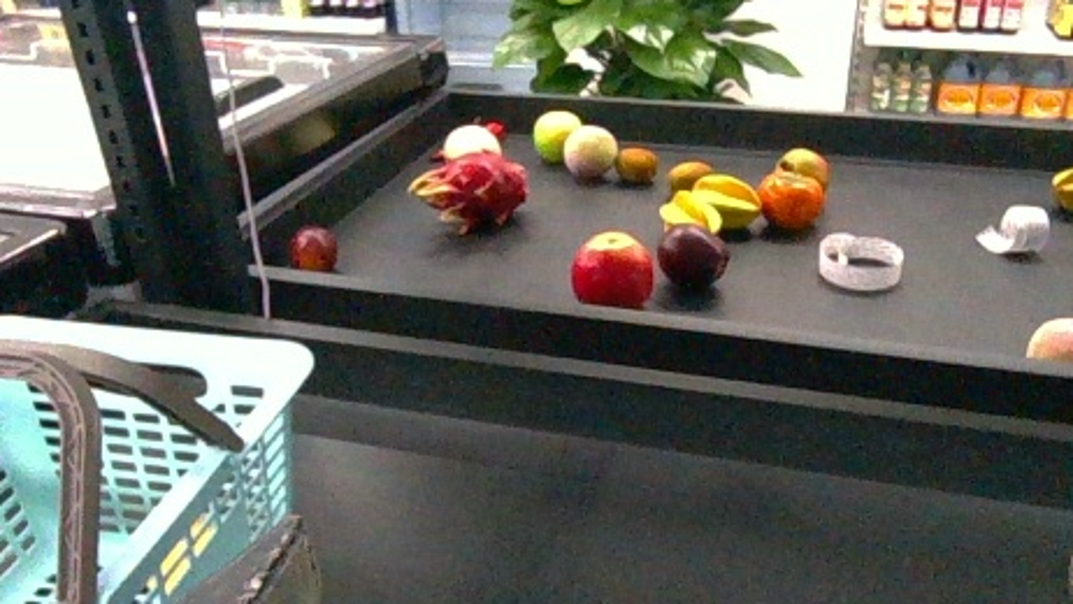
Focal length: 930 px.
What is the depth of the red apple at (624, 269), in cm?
105.6
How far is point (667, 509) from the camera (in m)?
0.762
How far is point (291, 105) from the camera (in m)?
1.332
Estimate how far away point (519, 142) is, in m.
1.535
